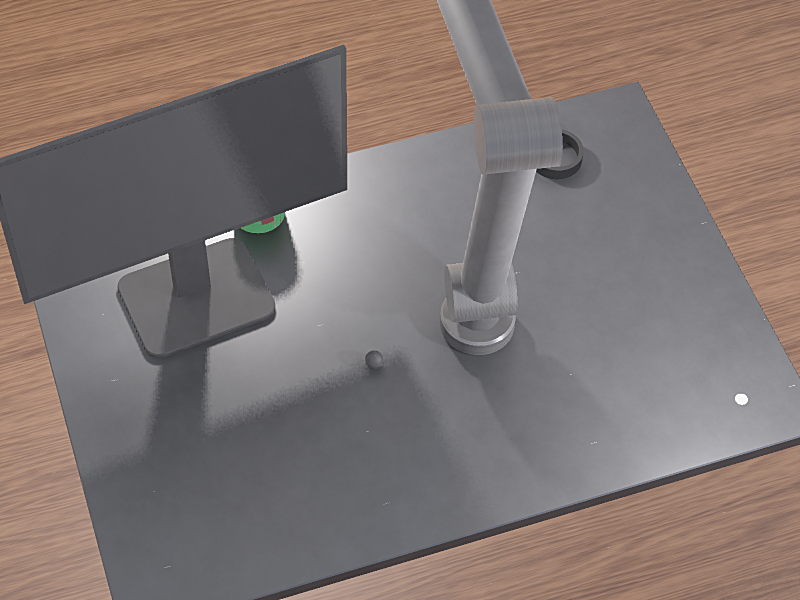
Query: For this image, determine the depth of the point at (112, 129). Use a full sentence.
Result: Relative to the camera, the point at (112, 129) sits at a depth of 7.8 feet.
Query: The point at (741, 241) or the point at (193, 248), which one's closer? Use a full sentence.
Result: For the point at (193, 248) versus the point at (741, 241), closer to the camera is the point at (193, 248).
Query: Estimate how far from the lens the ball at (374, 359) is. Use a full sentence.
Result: From the viewpoint of this photo, the ball at (374, 359) is 8.8 feet away.
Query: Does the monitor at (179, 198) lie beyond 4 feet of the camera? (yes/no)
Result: Yes
